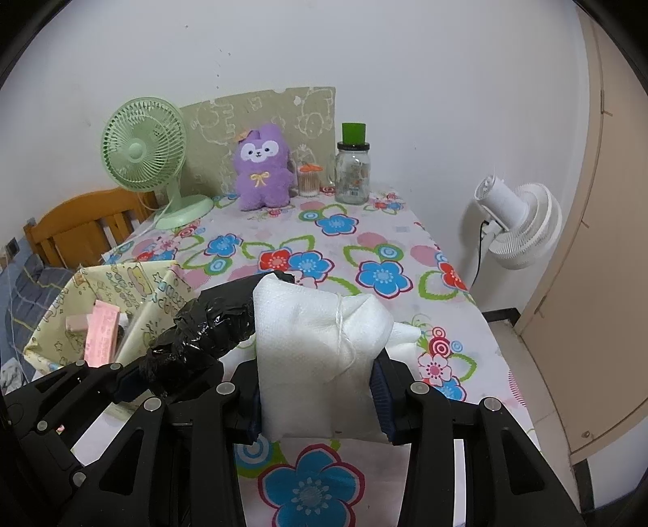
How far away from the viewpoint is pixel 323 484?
0.15 meters

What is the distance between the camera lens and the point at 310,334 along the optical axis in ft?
0.32

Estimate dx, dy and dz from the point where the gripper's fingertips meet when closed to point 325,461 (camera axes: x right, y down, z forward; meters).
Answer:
(0.002, 0.116, 0.038)

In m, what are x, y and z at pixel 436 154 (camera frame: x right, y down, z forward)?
(0.335, -0.360, 0.608)

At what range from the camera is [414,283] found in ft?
1.11

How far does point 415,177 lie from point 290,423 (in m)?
0.73

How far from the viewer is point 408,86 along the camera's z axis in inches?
19.15

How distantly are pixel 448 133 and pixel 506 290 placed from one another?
2.787ft

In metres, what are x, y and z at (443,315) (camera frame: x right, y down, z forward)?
(0.155, 0.048, 0.289)

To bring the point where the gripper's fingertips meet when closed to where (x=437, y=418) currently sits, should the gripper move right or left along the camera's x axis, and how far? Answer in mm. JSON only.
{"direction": "right", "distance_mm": 34}

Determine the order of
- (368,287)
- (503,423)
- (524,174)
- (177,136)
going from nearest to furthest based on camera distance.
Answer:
(503,423) < (368,287) < (177,136) < (524,174)

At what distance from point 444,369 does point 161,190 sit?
0.83m

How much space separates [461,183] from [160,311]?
0.82 m

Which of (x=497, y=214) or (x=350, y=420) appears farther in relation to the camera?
(x=497, y=214)

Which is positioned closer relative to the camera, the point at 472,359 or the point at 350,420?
the point at 350,420

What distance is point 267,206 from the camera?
0.56m

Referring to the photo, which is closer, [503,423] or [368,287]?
[503,423]

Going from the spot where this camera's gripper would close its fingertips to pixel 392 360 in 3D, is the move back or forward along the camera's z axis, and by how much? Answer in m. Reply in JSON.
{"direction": "back", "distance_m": 0.032}

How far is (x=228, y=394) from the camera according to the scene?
0.243 ft

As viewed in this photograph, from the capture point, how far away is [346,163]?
0.50m

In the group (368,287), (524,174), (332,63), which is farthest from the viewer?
(524,174)

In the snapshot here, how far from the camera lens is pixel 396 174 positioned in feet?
2.14

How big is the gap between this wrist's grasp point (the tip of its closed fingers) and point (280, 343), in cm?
4.1

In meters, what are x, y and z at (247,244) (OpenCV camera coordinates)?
(-0.134, -0.060, 0.431)

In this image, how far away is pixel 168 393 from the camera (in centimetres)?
10.0

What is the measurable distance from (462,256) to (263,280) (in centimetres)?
92.4

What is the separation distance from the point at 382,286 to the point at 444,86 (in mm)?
616
